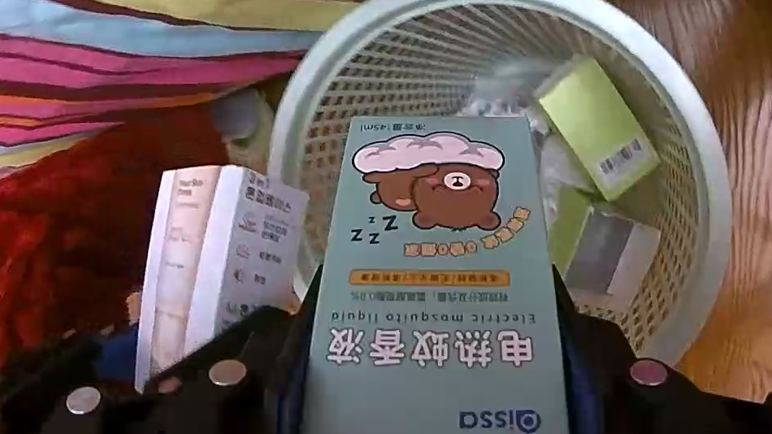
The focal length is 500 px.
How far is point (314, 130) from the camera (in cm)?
29.0
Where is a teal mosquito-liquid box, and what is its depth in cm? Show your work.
Pixel: (436, 306)
Endpoints: (316, 304), (557, 302)
Apparent size = √((557 − 316)² + (304 − 302)²) = 241 px
True size ≈ 4.6 cm
Depth = focal length × true size / apparent size = 500 × 4.6 / 241 = 9.5 cm
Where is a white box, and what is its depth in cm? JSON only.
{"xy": [205, 258], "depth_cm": 13.7}
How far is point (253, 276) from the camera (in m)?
0.144
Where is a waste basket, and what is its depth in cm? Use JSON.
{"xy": [700, 136], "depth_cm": 19.3}
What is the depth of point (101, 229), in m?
0.293
